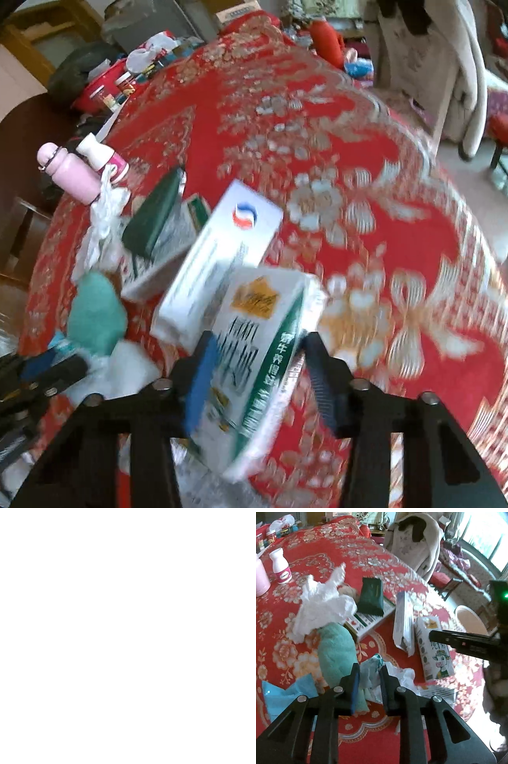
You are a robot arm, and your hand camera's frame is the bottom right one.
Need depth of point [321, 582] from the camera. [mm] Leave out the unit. 256
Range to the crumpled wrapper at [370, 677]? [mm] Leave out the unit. 115
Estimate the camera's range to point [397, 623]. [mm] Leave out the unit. 199
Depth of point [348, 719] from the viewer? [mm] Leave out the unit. 142
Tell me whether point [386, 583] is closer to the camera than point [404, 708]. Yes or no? No.
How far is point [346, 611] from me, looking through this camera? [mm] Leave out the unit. 149
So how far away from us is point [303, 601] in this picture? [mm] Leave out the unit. 165
